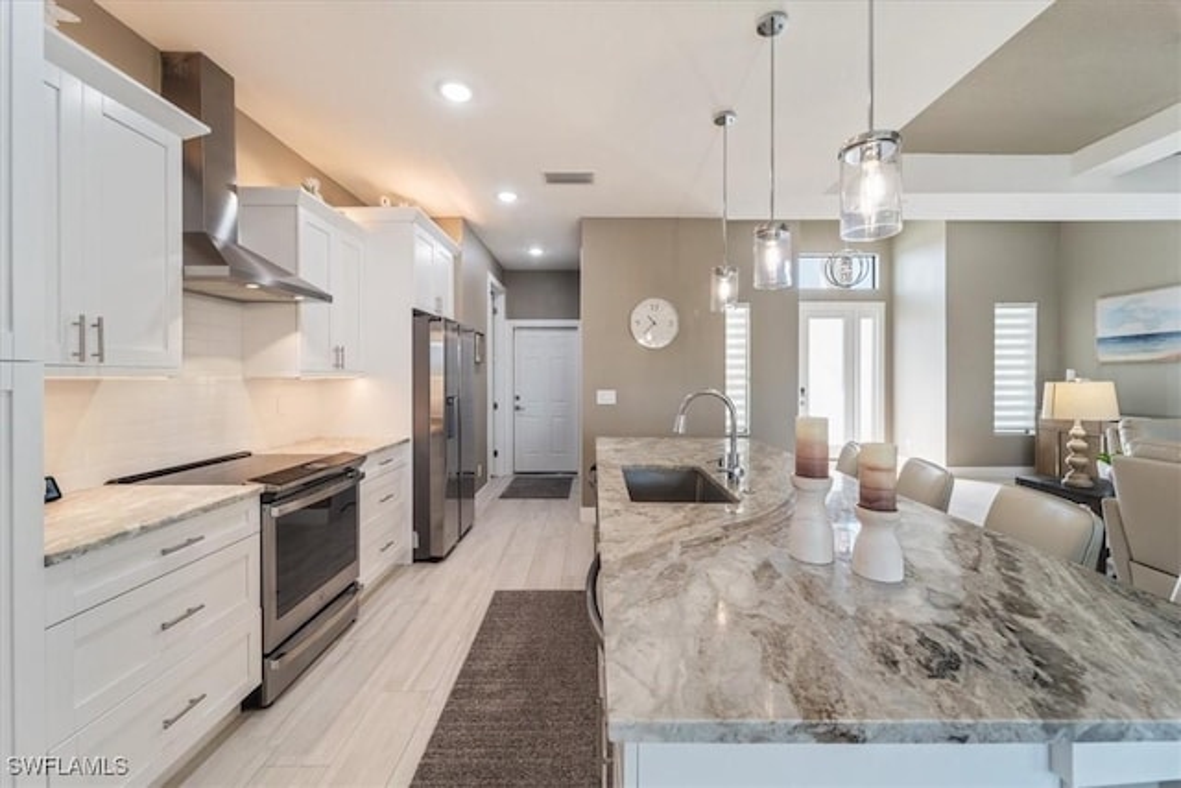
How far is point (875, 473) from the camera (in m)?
1.00
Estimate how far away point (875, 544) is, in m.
1.01
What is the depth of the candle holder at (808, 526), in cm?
112.4
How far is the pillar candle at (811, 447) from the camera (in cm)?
116.2
